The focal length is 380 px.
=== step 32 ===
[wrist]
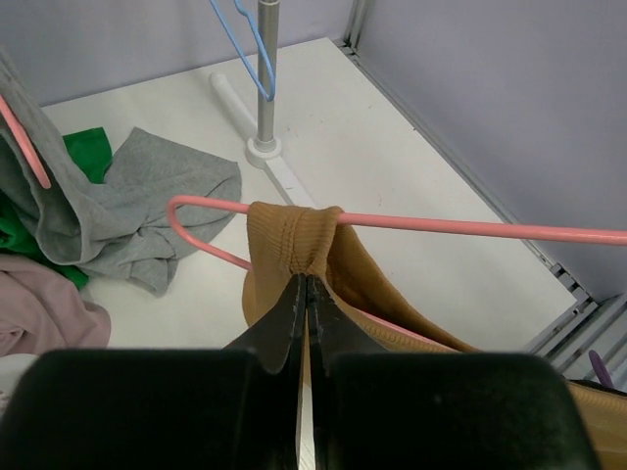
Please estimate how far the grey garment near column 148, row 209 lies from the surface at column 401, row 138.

18.0 inches

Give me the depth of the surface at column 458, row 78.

27.3 inches

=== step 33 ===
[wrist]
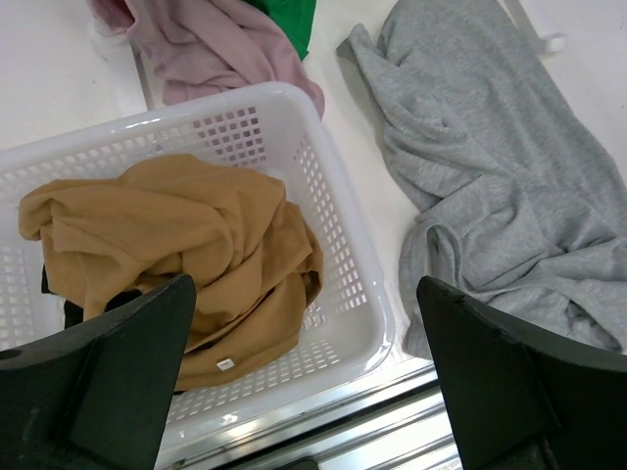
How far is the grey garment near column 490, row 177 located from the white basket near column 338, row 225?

7.8 inches

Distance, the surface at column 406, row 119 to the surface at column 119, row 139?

11.1 inches

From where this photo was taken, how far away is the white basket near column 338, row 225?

12.9 inches

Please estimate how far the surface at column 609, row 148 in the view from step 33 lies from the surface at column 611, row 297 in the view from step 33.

7.7 inches

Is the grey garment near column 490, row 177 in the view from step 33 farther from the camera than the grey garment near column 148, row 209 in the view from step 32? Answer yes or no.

No

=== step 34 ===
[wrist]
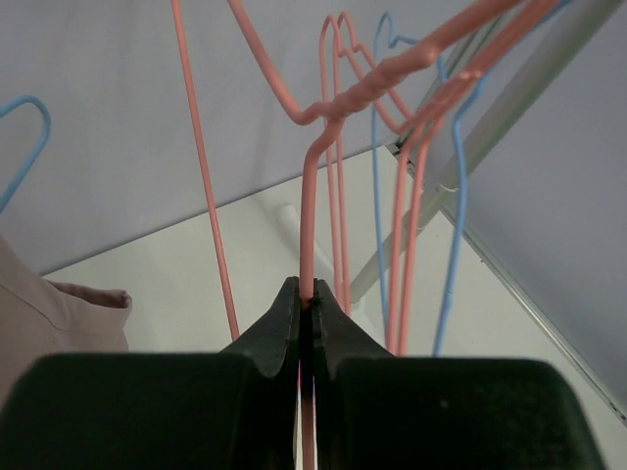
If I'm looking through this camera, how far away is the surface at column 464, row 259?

27.3 inches

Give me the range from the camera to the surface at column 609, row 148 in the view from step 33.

18.2 inches

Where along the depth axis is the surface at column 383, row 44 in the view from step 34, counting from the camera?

20.2 inches

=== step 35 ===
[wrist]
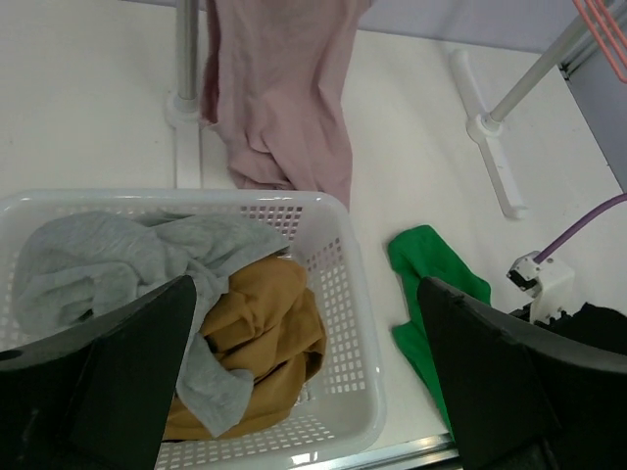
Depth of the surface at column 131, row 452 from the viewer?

3.8 inches

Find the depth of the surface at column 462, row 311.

4.3 inches

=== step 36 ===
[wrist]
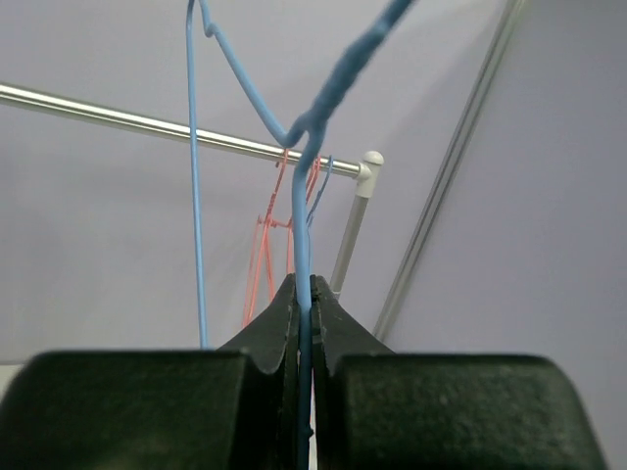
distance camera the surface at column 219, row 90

24.3 inches

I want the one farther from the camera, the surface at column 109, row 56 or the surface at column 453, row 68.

The surface at column 453, row 68

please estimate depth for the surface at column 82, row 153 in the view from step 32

21.6 inches

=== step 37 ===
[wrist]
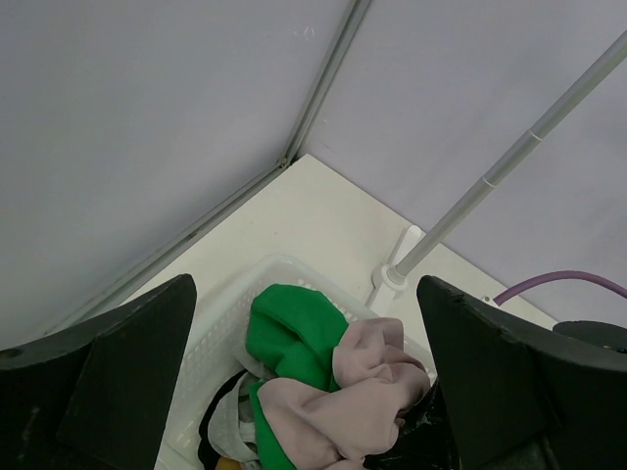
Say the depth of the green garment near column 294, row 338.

15.0 inches

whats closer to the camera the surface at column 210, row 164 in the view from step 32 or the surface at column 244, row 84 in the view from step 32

The surface at column 210, row 164 in the view from step 32

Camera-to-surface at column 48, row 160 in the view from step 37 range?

11.6 inches

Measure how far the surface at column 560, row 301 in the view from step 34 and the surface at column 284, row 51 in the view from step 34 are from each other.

25.5 inches

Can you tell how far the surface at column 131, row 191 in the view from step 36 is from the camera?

24.8 inches

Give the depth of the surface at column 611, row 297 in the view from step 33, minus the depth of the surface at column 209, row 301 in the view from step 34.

-6.0 inches

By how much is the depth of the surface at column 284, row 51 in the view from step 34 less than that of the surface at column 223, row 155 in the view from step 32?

7.8 inches

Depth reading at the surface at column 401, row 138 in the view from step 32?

27.9 inches

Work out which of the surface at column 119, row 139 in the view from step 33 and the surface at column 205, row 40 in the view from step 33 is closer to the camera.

The surface at column 119, row 139 in the view from step 33

